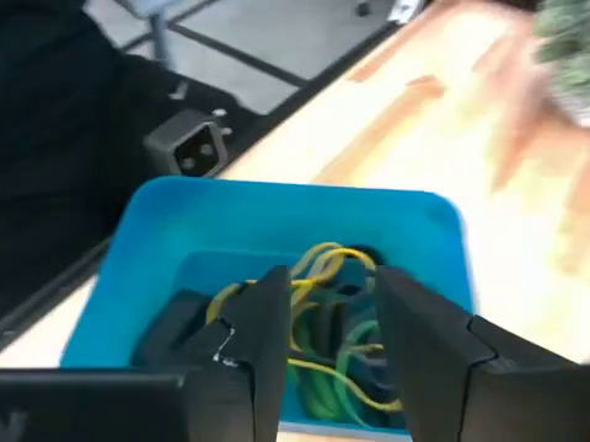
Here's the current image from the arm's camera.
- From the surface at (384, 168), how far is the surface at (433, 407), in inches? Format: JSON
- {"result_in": 10.7}
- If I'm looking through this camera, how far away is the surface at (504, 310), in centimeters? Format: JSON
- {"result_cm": 25.0}
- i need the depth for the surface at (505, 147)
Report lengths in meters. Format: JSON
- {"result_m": 0.335}
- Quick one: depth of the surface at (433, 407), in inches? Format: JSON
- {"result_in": 2.8}
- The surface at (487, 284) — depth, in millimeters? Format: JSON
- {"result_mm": 261}
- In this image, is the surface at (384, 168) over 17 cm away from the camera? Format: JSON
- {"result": true}
